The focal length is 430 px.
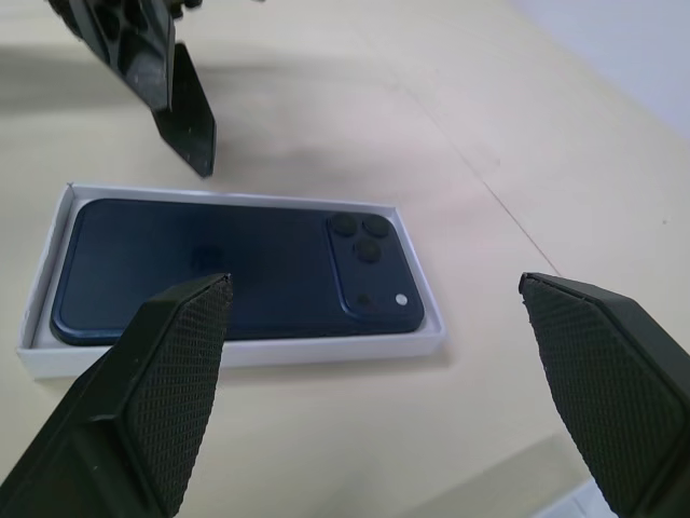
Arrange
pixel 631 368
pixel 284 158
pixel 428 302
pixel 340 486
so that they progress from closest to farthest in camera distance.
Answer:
pixel 631 368
pixel 340 486
pixel 428 302
pixel 284 158

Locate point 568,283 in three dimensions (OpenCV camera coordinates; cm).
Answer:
(4.8, 0.5, 8.8)

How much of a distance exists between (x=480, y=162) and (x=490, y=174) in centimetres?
1.7

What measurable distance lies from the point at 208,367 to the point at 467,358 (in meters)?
0.169

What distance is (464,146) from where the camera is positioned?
0.374m

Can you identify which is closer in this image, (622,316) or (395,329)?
(622,316)

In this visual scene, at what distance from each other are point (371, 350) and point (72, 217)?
15.6 centimetres

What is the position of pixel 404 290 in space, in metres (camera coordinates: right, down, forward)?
(0.034, 0.017, 0.221)

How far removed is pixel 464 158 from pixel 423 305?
19.0 cm

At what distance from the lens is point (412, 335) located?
8.40 inches

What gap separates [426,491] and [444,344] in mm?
74

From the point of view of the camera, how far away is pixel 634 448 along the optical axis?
64 mm

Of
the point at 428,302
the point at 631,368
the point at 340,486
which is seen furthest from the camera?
the point at 428,302

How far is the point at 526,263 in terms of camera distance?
286 millimetres

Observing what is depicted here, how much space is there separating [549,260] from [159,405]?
11.41 inches

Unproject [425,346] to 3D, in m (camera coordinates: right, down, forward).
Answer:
(0.044, 0.045, 0.217)

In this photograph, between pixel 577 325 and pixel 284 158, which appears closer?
pixel 577 325

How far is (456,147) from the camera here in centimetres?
37.1

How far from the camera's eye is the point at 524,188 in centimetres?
35.0

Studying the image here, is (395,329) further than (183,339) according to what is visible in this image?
Yes

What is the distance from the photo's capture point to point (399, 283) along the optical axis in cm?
22.3

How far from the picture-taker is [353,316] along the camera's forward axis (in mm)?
203

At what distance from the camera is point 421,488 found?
17.6 centimetres
